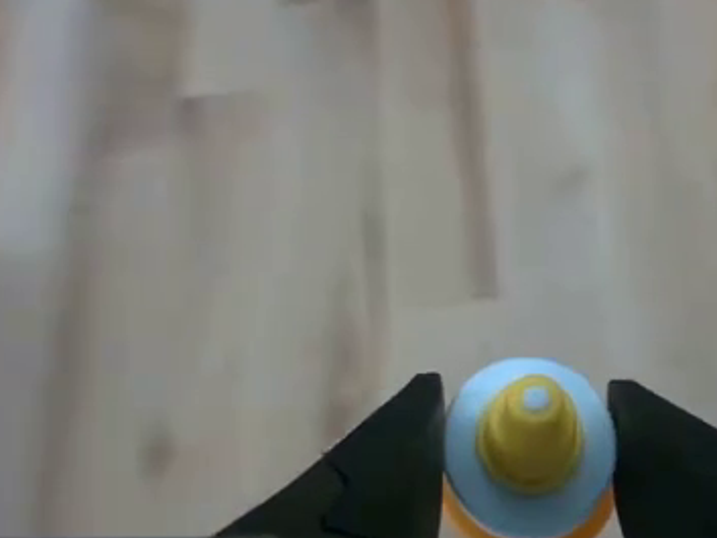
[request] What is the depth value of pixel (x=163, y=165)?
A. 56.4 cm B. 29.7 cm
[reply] B
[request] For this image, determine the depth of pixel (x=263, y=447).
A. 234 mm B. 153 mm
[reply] A
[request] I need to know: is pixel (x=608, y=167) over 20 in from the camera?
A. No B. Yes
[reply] A
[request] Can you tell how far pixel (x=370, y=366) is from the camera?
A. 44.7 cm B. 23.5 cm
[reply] B
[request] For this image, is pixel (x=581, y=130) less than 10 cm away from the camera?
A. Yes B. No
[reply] B
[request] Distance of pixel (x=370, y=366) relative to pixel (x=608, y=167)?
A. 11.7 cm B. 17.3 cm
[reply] A
